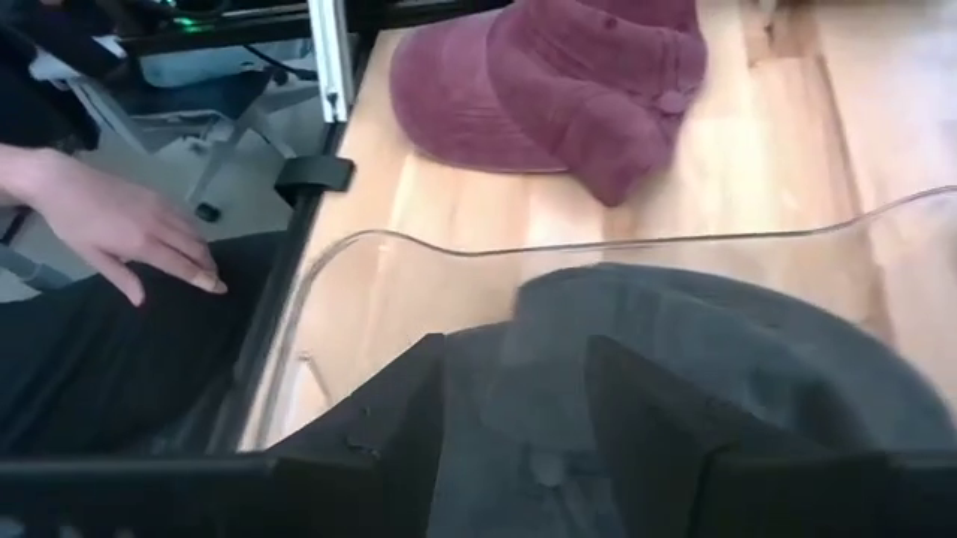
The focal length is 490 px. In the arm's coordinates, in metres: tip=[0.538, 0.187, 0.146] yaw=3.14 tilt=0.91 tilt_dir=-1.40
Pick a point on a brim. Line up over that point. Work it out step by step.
Brim: pixel (456, 124)
Where the gripper would land: (565, 464)
Gap right in the picture ≈ -0.049 m
Gap up in the picture ≈ 0.209 m
Picture right, in the arm's axes = (cos(yaw), sin(yaw)) = (cos(3.14), sin(3.14)) = (-1.000, 0.002)
Picture up, in the arm's axes = (-sin(yaw), cos(yaw)) = (-0.002, -1.000)
Move = gap right × picture right + gap up × picture up = -0.049 × (-1.000, 0.002) + 0.209 × (-0.002, -1.000) = (0.049, -0.209) m
Goal = tip + move = (0.538, 0.187) + (0.049, -0.209) = (0.587, -0.022) m
Length of the move = √(0.049² + (-0.209)²) = 0.215 m
Lined up already (within 0.02 m)? 0.215 ≥ 0.02, so no
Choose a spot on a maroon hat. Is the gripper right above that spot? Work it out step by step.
Maroon hat: pixel (546, 84)
Where the gripper would land: (565, 464)
Gap right in the picture ≈ 0.013 m, after correcting for the viewing angle (in raw pixels, the point is left of the landing spot)
Gap up in the picture ≈ 0.201 m
Picture right, in the arm's axes = (cos(yaw), sin(yaw)) = (cos(3.14), sin(3.14)) = (-1.000, 0.002)
Picture up, in the arm's axes = (-sin(yaw), cos(yaw)) = (-0.002, -1.000)
Move = gap right × picture right + gap up × picture up = 0.013 × (-1.000, 0.002) + 0.201 × (-0.002, -1.000) = (-0.013, -0.201) m
Goal = tip + move = (0.538, 0.187) + (-0.013, -0.201) = (0.525, -0.014) m
Length of the move = √((-0.013)² + (-0.201)²) = 0.201 m
Lined up (within 0.02 m)? 0.201 ≥ 0.02, so no
